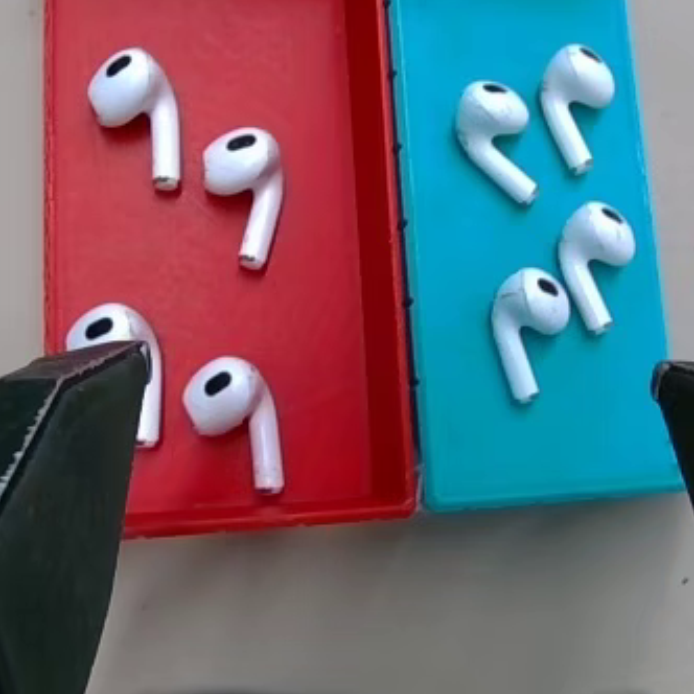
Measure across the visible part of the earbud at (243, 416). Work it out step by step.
Physical size: about 2.5 cm
Edge pixels: (198, 372), (281, 454)
Size in pixels = sqrt((281 - 198)^2 + (454 - 372)^2) = 117 px
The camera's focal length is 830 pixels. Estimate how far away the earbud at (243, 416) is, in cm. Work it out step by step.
Depth = focal length * physical size / size in pixels = 830 * 2.5 / 117 = 17.7 cm
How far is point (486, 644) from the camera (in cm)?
18.2
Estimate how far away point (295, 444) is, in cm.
18.1
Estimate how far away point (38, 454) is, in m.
0.07
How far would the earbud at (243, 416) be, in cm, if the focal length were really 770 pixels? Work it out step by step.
Depth = focal length * physical size / size in pixels = 770 * 2.5 / 117 = 16.5 cm
